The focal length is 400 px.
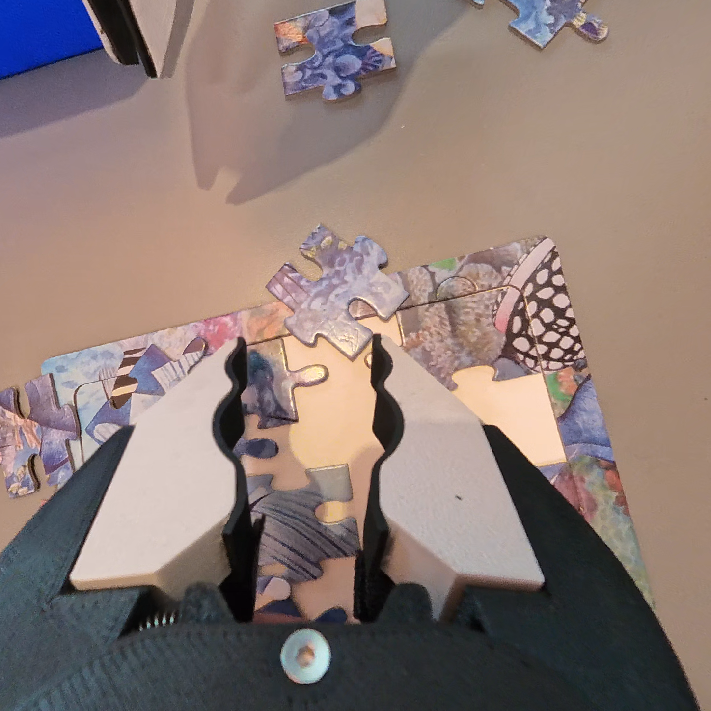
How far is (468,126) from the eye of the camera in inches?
6.67

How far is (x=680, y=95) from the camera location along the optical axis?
0.554 ft

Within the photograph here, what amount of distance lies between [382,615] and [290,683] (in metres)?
0.016

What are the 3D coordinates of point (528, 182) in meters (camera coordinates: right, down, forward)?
(0.063, -0.065, 0.166)

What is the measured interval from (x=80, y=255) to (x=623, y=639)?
0.211m

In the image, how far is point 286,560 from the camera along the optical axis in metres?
0.146

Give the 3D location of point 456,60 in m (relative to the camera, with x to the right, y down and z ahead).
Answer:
(0.038, -0.117, 0.174)

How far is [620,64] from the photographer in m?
0.171

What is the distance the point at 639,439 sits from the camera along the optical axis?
152 mm

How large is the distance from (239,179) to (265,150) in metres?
0.016

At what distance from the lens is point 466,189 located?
0.166 meters

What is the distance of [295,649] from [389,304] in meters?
0.127

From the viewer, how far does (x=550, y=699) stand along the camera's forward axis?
0.046 metres

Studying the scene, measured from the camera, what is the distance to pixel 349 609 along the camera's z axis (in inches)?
5.66

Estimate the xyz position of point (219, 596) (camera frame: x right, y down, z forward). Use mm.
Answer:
(-21, 36, 54)

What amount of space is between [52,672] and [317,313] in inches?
5.16

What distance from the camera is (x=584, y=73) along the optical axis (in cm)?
17.1

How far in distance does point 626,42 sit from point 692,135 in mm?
44
